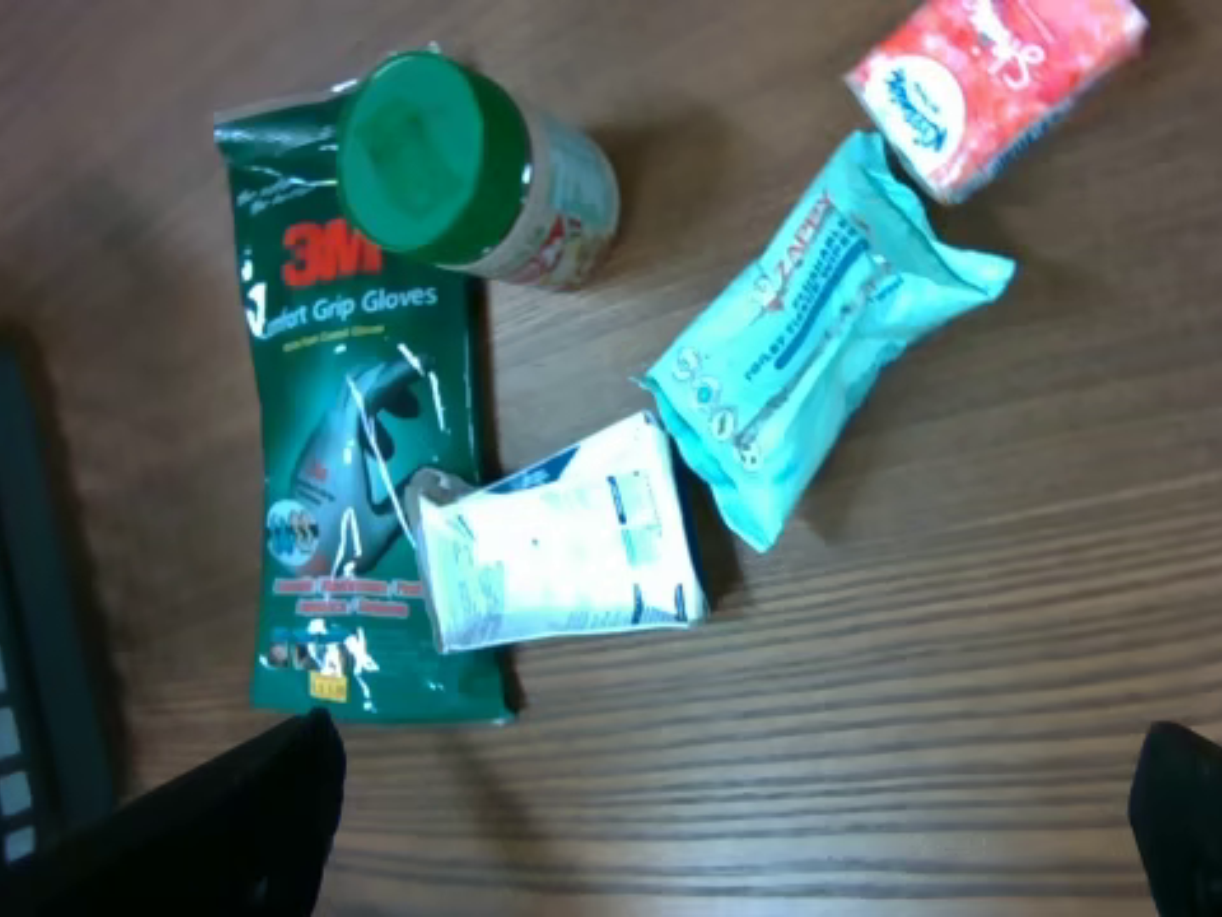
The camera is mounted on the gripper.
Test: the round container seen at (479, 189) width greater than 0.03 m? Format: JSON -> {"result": true}
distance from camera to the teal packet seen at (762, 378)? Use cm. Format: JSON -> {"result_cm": 27.4}
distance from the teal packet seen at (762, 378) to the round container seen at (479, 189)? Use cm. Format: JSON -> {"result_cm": 10.8}
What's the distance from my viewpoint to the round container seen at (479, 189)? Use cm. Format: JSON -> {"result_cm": 26.1}
